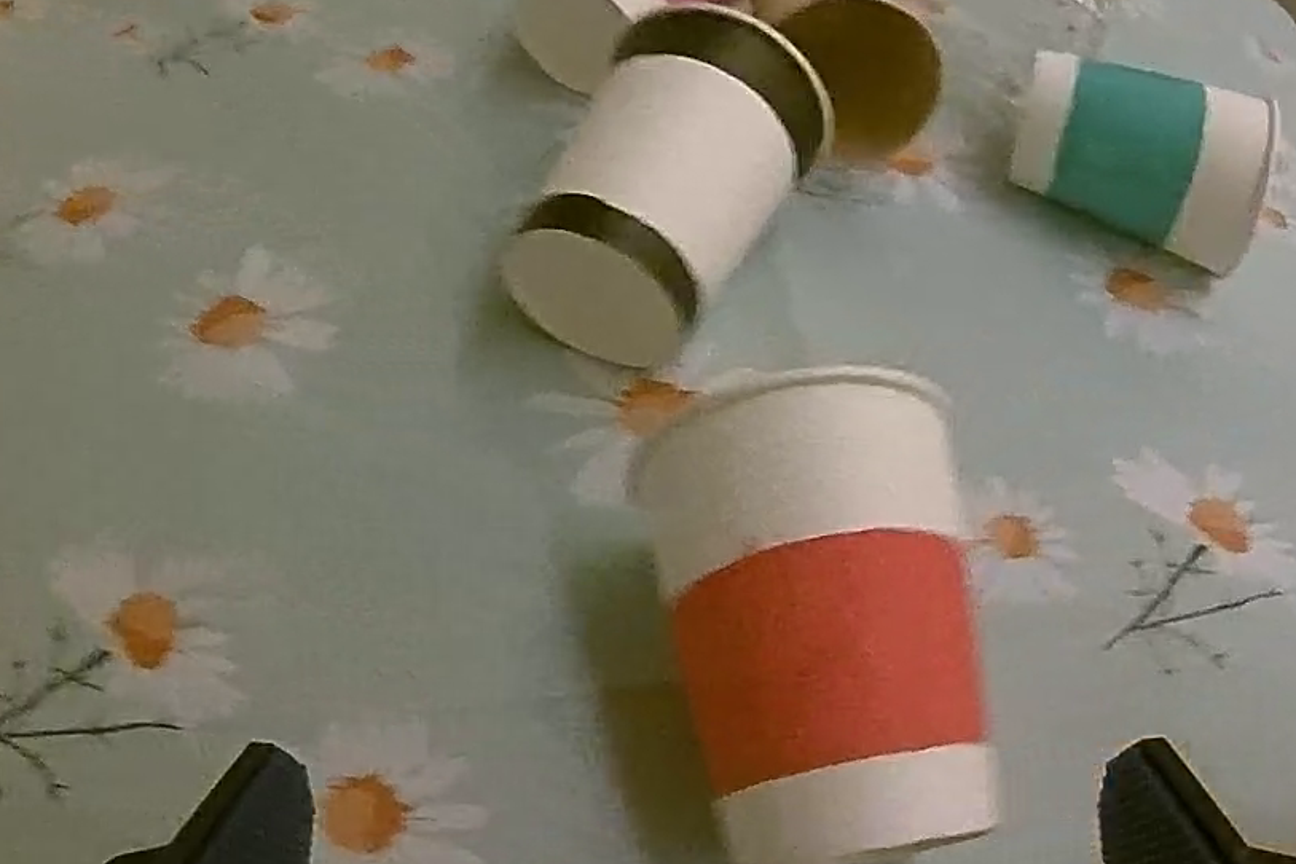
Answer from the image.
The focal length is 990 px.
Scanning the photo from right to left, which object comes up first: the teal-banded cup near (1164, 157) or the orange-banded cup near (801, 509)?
The teal-banded cup.
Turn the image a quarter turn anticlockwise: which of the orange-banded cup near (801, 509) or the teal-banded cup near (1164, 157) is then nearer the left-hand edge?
The teal-banded cup.
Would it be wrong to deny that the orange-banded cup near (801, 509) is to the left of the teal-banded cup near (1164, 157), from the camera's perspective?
Yes.
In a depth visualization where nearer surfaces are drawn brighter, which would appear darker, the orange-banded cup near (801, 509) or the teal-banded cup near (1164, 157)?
The teal-banded cup.
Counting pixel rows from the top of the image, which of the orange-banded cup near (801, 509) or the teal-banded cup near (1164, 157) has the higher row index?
The orange-banded cup.
